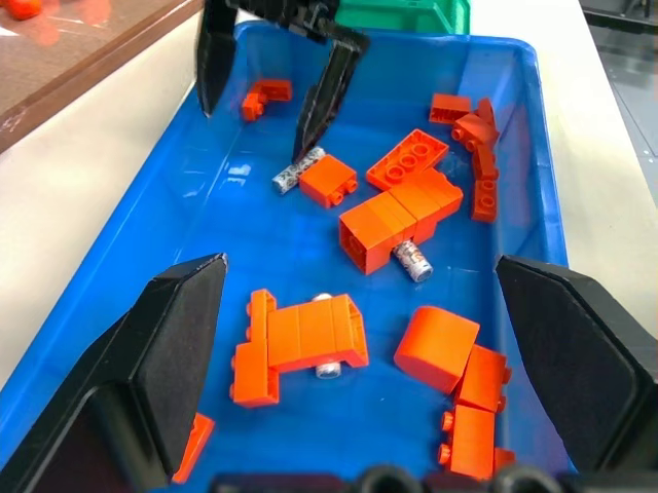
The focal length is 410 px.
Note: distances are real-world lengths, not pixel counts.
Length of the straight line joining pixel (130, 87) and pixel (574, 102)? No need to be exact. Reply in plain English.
I'd say 39 cm.

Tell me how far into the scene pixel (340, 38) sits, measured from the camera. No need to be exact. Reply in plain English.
Approximately 22 cm.

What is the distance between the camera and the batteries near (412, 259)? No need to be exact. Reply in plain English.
About 23 cm from the camera.

